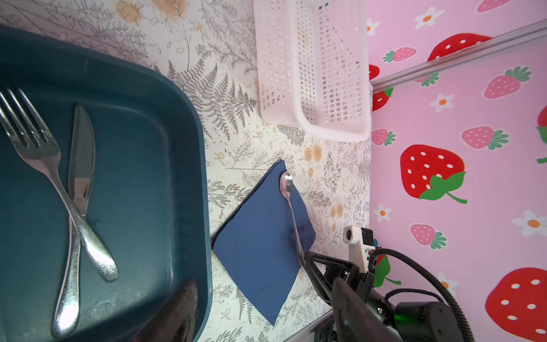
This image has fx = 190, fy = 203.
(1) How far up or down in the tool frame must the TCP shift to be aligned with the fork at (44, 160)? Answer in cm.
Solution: up: 3
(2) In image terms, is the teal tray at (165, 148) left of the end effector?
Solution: Yes.
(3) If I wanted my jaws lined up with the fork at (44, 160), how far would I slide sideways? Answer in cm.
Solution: left: 18
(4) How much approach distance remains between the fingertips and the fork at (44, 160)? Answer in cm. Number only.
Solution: 9
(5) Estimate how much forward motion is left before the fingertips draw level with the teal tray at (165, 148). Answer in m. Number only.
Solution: 0.16
